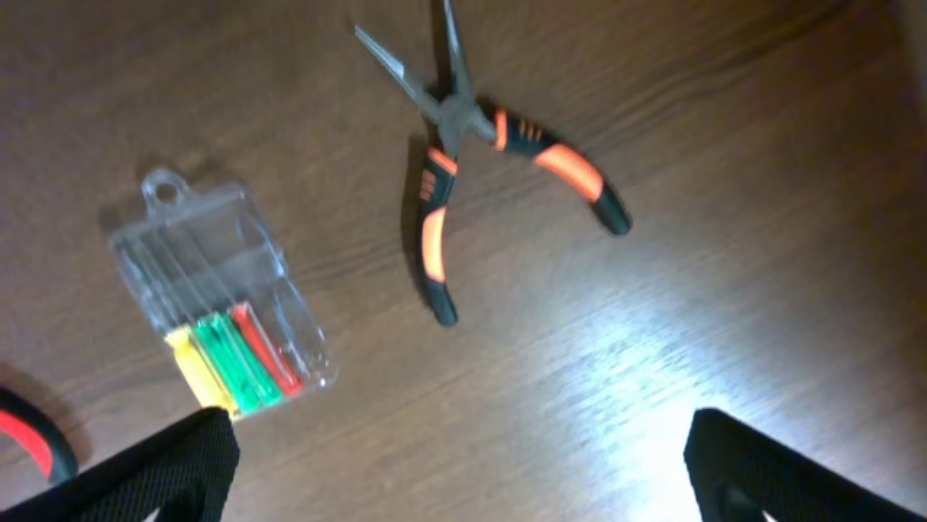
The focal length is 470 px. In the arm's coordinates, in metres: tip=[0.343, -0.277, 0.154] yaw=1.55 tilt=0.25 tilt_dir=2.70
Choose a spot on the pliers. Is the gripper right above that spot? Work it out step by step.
Pliers: pixel (519, 138)
Where the gripper would land: (430, 269)
Offset right in the picture ≈ 0.043 m
Offset up in the picture ≈ 0.065 m
Picture right, in the arm's axes = (cos(yaw), sin(yaw)) = (cos(1.55), sin(1.55)) = (0.021, 1.000)
Picture up, in the arm's axes = (-sin(yaw), cos(yaw)) = (-1.000, 0.021)
Move = offset right × picture right + offset up × picture up = 0.043 × (0.021, 1.000) + 0.065 × (-1.000, 0.021) = (-0.064, 0.044) m
New position = tip + move = (0.343, -0.277) + (-0.064, 0.044) = (0.279, -0.233) m
Distance to move = √((-0.064)² + 0.044²) = 0.078 m
Lined up (within 0.02 m)? 0.078 ≥ 0.02, so no
